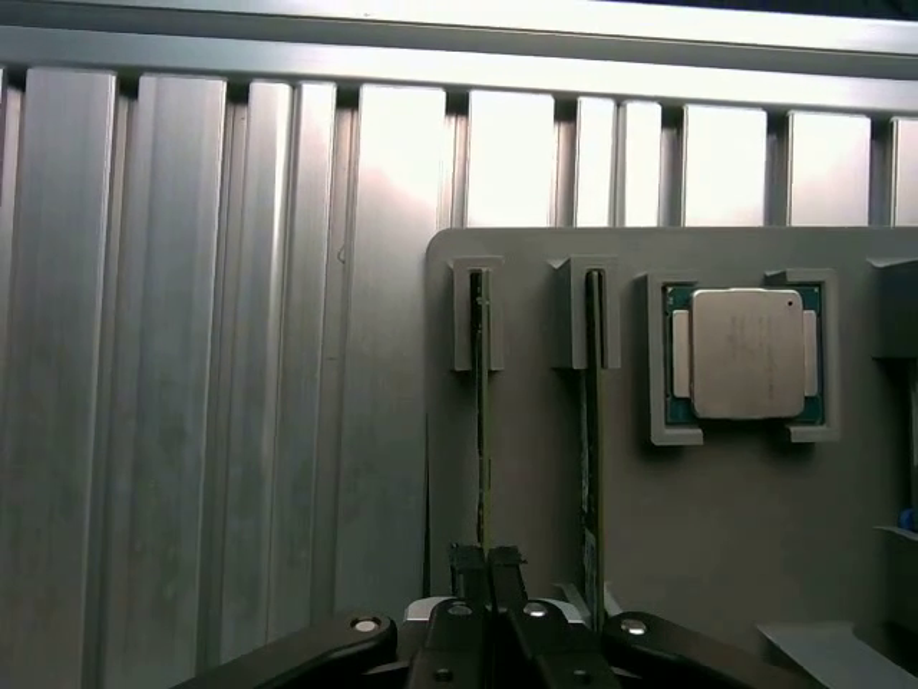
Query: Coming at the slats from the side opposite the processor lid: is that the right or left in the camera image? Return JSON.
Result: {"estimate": "left"}
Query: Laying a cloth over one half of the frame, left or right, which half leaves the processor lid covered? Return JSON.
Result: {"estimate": "right"}
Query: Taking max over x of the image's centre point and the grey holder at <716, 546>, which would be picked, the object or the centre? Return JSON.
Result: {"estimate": "the object"}
